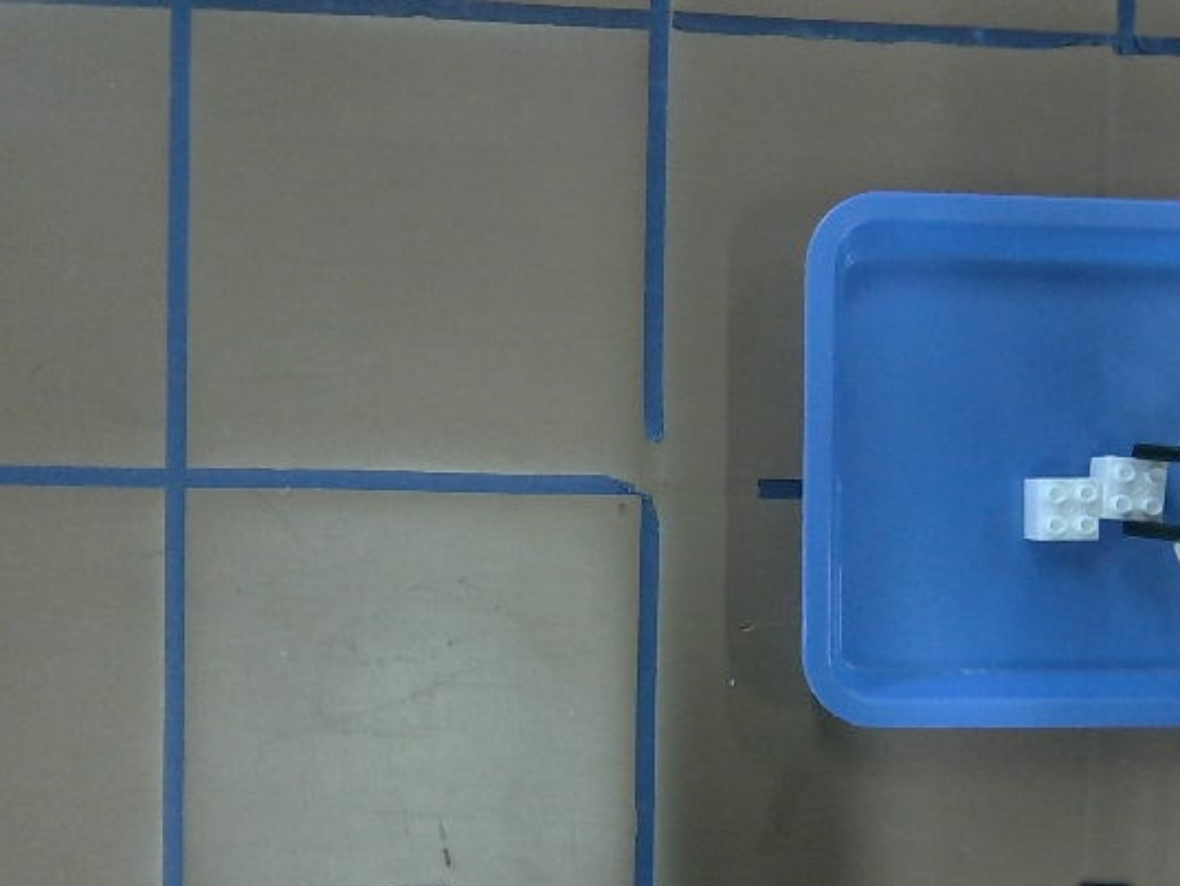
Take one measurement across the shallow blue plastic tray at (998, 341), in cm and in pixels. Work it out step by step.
Real size ≈ 26.3 cm
Opposite edges: (1094, 201), (1094, 724)
Size in pixels = 724 − 201 = 523 px
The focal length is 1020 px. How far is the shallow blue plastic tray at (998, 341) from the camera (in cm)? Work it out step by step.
Depth = focal length × real size ÷ size in pixels = 1020 × 26.3 ÷ 523 = 51.3 cm
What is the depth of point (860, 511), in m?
0.536
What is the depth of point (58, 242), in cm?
51.2
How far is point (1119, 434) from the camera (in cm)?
54.3
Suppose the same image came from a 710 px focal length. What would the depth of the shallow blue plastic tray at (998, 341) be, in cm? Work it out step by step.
Depth = focal length × real size ÷ size in pixels = 710 × 26.3 ÷ 523 = 35.7 cm
